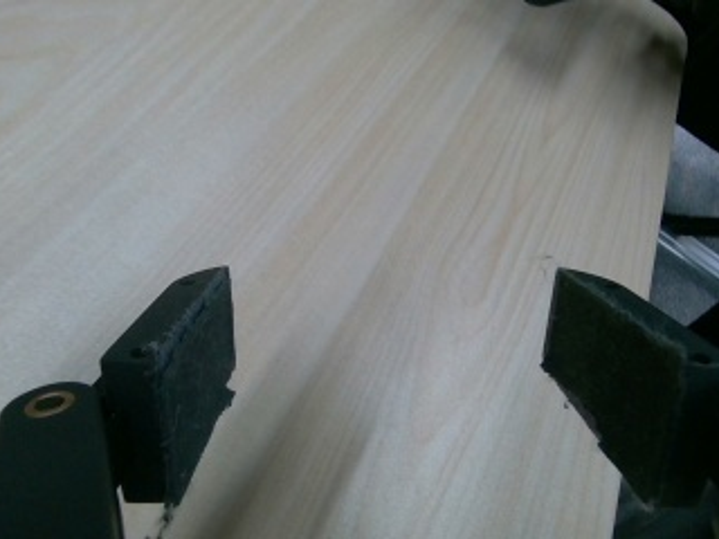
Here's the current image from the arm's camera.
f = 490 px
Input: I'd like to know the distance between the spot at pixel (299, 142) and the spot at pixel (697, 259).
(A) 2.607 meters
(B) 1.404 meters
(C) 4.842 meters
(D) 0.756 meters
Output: (B)
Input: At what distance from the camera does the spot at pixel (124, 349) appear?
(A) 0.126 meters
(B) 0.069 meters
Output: (B)
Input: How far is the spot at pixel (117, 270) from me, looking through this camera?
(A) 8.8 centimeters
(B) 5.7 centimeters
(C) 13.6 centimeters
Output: (C)
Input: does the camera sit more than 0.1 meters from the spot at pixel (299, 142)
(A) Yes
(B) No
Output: (A)
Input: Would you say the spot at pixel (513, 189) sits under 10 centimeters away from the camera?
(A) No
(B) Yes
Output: (A)
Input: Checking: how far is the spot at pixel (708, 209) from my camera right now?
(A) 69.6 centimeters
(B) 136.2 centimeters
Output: (B)
